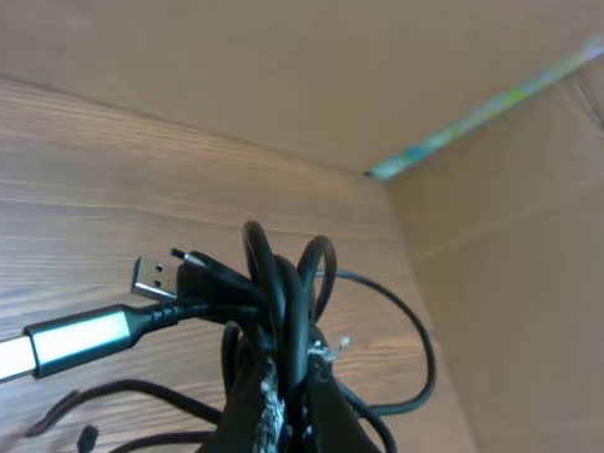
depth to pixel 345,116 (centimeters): 73.1
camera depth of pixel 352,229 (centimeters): 84.0
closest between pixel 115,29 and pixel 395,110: pixel 115,29
